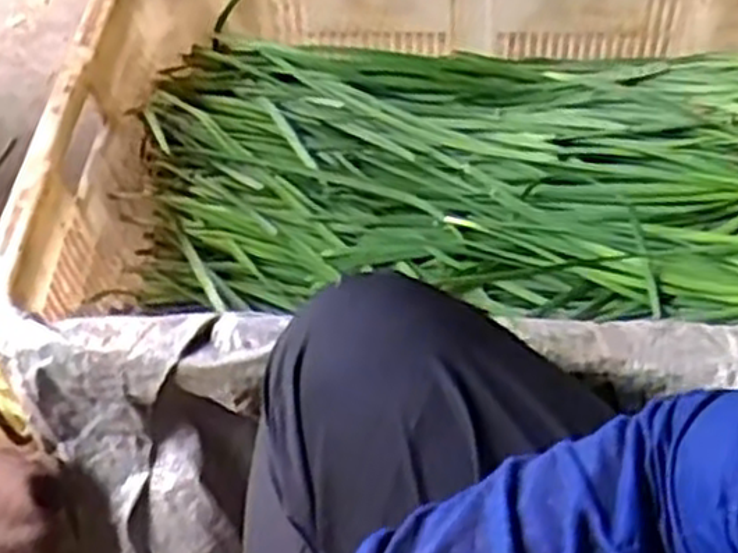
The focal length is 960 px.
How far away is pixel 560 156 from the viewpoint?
2.823ft

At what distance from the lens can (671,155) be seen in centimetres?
83.4

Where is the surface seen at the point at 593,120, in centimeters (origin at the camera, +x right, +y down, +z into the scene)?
(21.1, -14.6, 88.9)

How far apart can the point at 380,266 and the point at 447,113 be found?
0.194 metres

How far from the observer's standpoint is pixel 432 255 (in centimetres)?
83.2

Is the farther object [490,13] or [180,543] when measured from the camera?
[490,13]

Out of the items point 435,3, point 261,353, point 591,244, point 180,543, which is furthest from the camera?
point 435,3

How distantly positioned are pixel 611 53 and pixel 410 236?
326 millimetres

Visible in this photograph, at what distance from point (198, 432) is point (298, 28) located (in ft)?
1.544

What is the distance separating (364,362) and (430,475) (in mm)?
66

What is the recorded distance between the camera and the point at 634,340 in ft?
1.945

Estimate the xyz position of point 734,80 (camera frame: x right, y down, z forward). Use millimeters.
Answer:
(345, -186, 889)

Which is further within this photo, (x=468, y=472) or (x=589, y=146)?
(x=589, y=146)

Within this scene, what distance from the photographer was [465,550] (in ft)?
1.271

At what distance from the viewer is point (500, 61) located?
0.995 m

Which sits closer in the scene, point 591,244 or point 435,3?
point 591,244

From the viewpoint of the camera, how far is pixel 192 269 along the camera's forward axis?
2.728 feet

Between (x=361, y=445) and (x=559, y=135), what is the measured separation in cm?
48.3

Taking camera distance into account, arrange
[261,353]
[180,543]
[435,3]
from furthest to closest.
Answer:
[435,3] > [180,543] > [261,353]

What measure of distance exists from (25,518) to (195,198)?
32.5 cm

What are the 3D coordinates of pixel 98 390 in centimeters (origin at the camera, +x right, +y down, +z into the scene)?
(-18.1, 7.6, 65.7)

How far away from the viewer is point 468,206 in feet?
2.794

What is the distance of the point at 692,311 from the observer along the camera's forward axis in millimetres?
776
